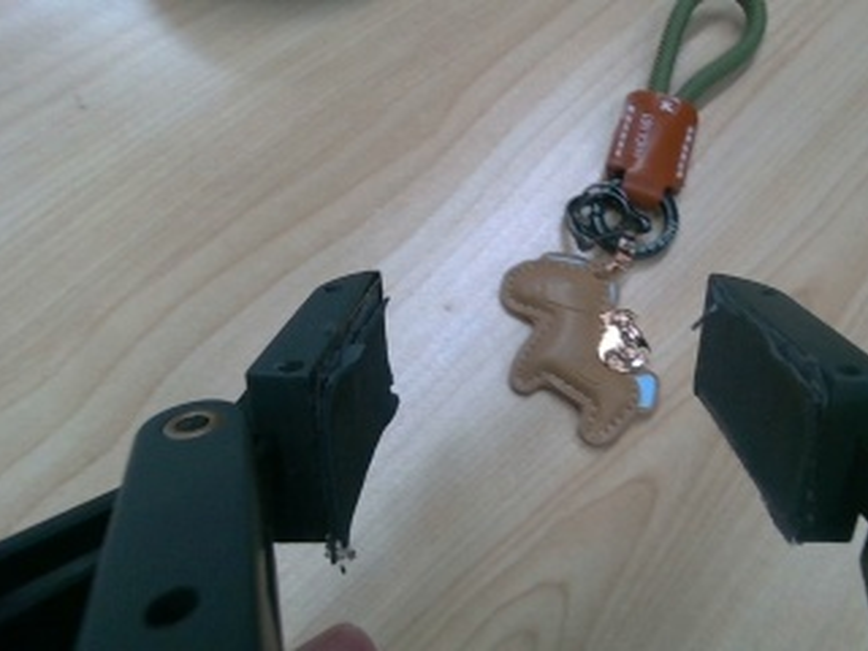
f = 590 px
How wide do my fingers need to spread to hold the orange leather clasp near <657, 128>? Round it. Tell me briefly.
To fit around the orange leather clasp near <657, 128>, the fingers should spread 0.02 metres.
